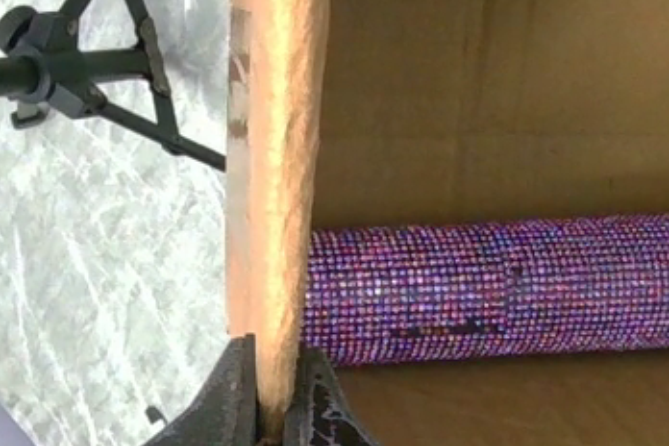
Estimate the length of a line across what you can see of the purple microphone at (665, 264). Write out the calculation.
Physical size ≈ 3.8 cm
Edges: (664, 216), (668, 347)
Apparent size = √((668 - 664)² + (347 - 216)²) = 131 px
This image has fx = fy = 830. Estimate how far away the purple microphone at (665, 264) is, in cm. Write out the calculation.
Distance = focal length · physical size / apparent size = 830 · 3.8 / 131 = 24.1 cm
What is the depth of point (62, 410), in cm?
49.9
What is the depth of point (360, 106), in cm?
23.1
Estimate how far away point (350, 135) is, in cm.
23.3
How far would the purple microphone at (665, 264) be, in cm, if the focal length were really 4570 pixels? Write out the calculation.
Distance = focal length · physical size / apparent size = 4570 · 3.8 / 131 = 132.6 cm
